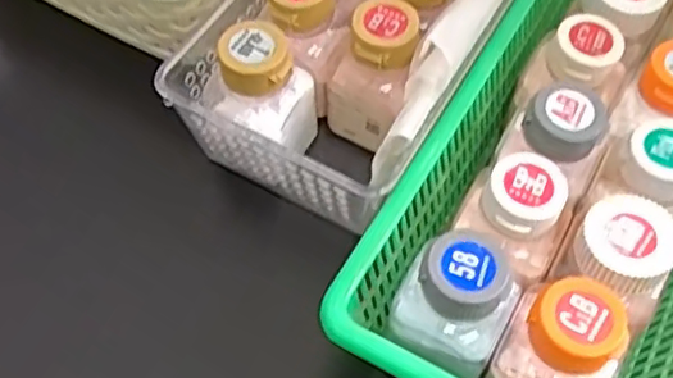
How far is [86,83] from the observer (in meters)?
0.478

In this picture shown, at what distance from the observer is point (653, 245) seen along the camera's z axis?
269mm

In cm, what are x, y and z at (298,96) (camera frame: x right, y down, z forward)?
(-1.7, -4.1, 33.7)

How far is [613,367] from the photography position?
268 mm

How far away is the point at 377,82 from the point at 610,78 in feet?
0.343

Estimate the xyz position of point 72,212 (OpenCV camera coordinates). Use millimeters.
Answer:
(-178, 16, 516)

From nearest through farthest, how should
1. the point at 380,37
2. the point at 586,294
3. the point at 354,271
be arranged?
the point at 586,294
the point at 354,271
the point at 380,37

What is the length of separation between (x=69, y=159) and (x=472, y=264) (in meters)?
0.325

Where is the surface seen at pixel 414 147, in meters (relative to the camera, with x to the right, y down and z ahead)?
(0.031, -0.016, 0.304)

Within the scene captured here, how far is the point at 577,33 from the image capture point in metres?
0.322

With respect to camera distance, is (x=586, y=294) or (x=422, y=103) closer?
(x=586, y=294)

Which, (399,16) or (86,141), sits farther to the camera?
(86,141)

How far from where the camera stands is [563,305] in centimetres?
25.3

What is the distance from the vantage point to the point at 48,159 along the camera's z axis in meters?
0.490

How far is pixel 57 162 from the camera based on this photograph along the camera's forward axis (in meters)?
0.494

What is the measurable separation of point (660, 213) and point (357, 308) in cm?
11.7

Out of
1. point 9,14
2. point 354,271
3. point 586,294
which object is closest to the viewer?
point 586,294

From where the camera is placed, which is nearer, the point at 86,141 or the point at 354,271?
the point at 354,271

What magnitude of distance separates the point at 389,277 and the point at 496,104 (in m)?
0.104

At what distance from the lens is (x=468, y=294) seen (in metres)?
0.257

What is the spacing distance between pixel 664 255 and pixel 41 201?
15.31 inches

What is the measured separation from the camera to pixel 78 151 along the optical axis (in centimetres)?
49.8

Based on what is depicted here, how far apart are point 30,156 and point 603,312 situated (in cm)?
37.1
